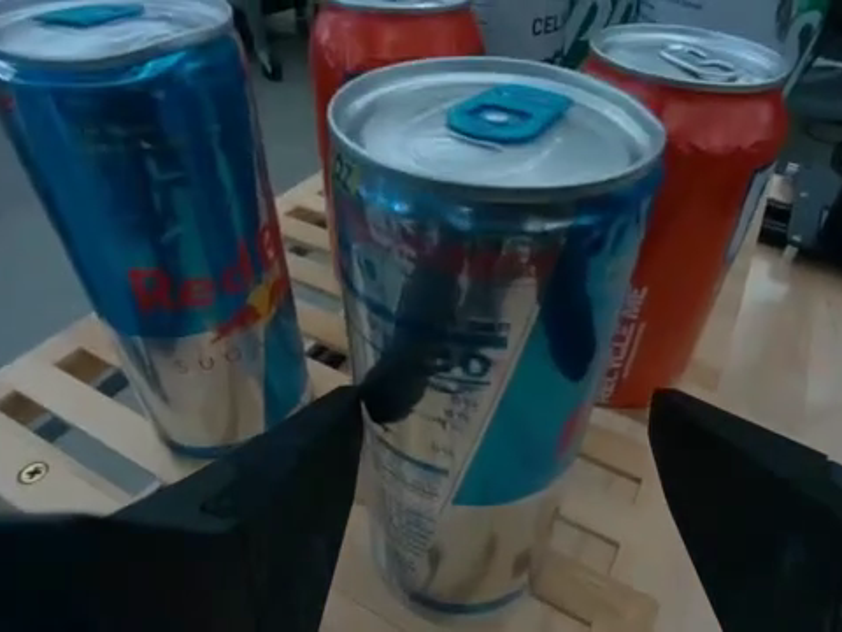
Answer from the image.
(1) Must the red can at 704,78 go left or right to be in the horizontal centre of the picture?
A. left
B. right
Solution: A. left
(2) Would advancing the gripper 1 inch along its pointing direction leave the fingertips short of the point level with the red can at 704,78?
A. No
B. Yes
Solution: B. Yes
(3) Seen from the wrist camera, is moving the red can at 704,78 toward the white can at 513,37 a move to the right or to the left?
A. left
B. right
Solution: A. left
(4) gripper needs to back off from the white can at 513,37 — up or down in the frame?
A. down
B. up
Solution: A. down
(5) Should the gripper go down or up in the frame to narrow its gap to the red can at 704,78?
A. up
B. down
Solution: A. up
